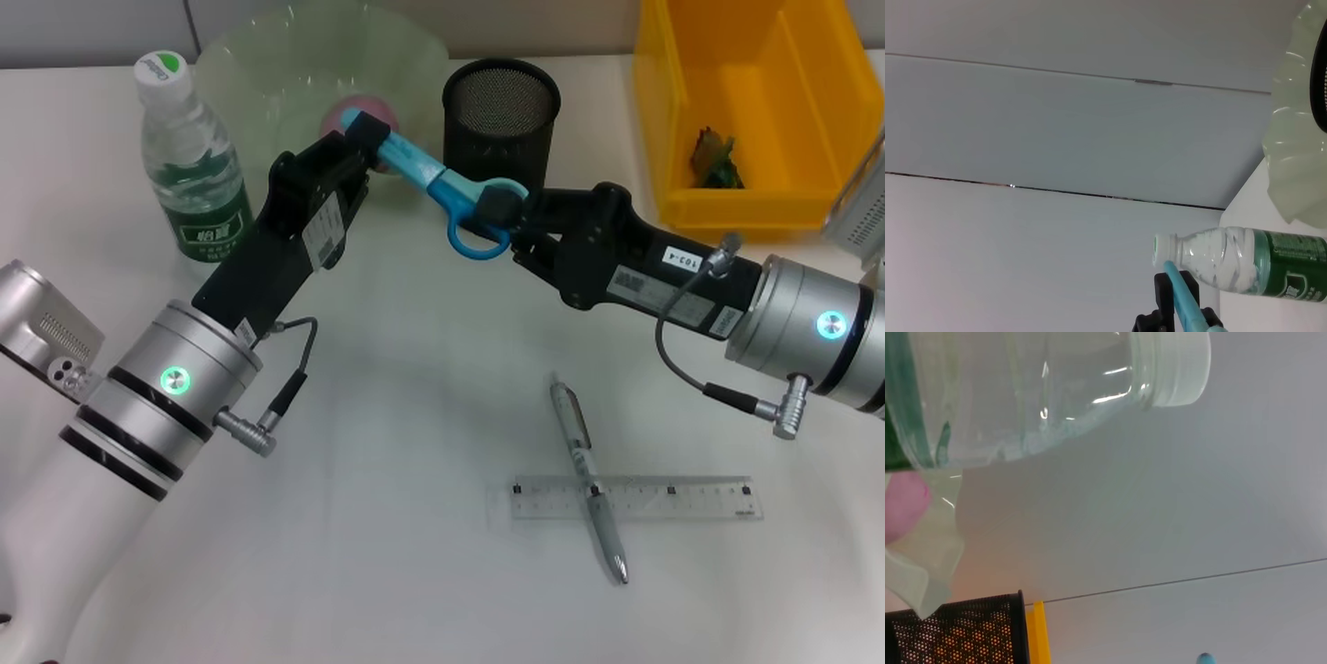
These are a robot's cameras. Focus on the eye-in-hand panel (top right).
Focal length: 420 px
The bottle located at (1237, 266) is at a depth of 36.4 cm.
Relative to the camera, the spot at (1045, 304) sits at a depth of 80.2 cm.
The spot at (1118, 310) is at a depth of 80.1 cm.
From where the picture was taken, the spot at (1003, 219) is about 86.4 cm away.
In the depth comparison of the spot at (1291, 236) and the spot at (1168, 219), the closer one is the spot at (1291, 236).
